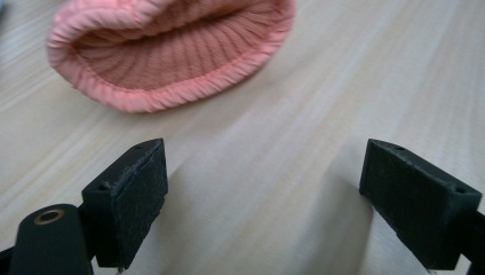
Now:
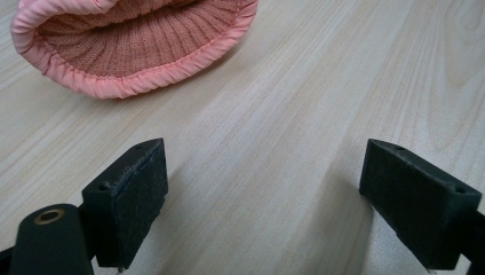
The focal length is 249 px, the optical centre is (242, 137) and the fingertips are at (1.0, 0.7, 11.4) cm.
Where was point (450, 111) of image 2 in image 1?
out of view
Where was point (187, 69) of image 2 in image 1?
[217, 83]
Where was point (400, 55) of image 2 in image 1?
[438, 75]
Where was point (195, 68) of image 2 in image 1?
[225, 82]
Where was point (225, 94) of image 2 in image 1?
[254, 109]
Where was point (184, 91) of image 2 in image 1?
[212, 105]
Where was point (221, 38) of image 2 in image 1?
[253, 52]
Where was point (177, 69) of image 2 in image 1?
[207, 83]
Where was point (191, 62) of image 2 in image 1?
[222, 76]
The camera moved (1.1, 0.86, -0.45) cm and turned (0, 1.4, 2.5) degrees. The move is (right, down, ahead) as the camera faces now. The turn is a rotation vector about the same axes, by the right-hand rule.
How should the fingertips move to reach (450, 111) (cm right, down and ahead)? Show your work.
In image 1: out of view, so can't triangulate
Depth by eye ≈ 12.4 cm
Right of the camera = (x - centre x) * depth / focal length = (450 - 242) * 12.4 / 249 = 10.4 cm
Down from the camera = (y - centre y) * depth / focal length = (111 - 137) * 12.4 / 249 = -1.3 cm
From the fingertips = (right, down, depth) - fingertips = (10.4, -1.3, 12.4) - (1.0, 0.7, 11.4) = (9.4, -2.0, 1.0) cm
Between the fingers? no
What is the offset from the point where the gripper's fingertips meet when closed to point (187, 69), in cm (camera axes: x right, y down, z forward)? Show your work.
In image 1: (217, 83)
Lens distortion: small
Corrected for the turn = (217, 83) rotated by (0, -1.4, -2.5) degrees = (208, 84)
Shift in x = 208 - 187 = 21 px
Pixels from centre = 208 - 242 = -34 px
Depth = (focal length * move right - pixels from centre * move ahead) / shift = (249 * 1.1 - (-34) * (-0.45)) / 21 = (273.9 - 15.3) / 21 = 258.6 / 21 = 12.3 cm
Right of the camera = (x - centre x) * depth / focal length = (187 - 242) * 12.3 / 249 = -2.7 cm
Down from the camera = (y - centre y) * depth / focal length = (69 - 137) * 12.3 / 249 = -3.4 cm
From the fingertips = (right, down, depth) - fingertips = (-2.7, -3.4, 12.3) - (1.0, 0.7, 11.4) = (-3.7, -4.1, 0.9) cm
Between the fingers? no
